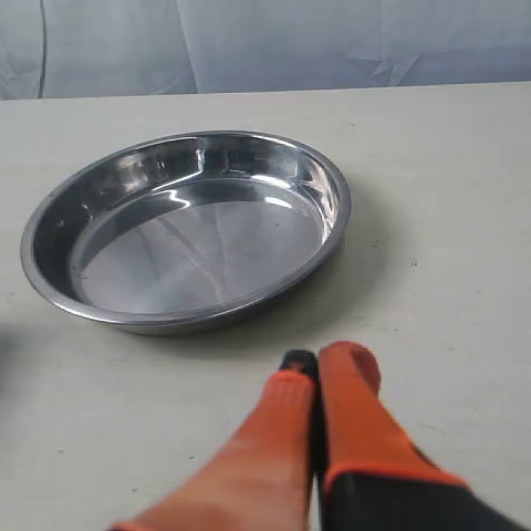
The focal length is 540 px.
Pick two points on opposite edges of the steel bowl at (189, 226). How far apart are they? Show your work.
Actual size ~ 22.4 cm
Opposite edges: (27, 277), (347, 186)
Size in the image = sqrt((347 - 27)**2 + (277 - 186)**2) = 333 px
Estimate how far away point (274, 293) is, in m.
0.326
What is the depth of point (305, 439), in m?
0.082
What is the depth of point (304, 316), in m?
0.361
